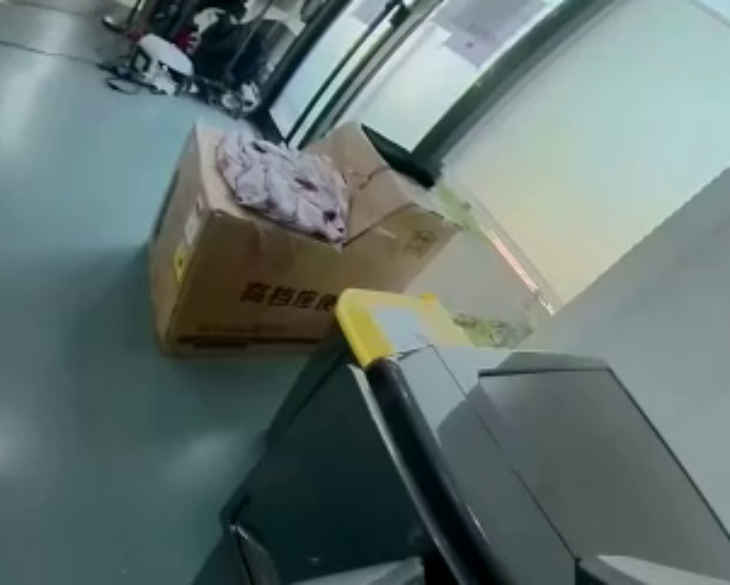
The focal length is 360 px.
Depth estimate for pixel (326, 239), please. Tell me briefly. 101.2 cm.
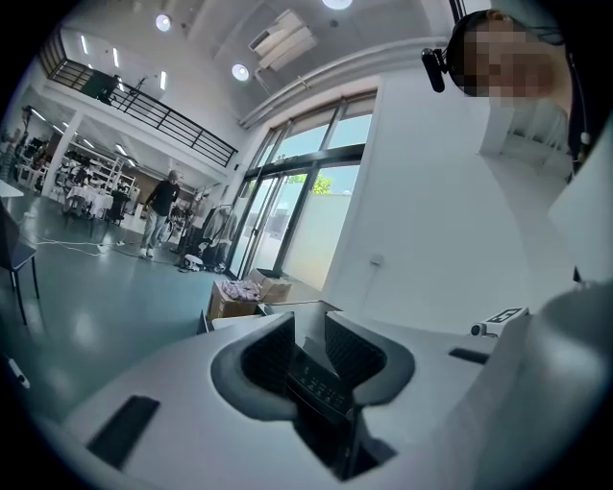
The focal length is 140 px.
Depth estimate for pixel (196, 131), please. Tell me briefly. 316.9 cm.
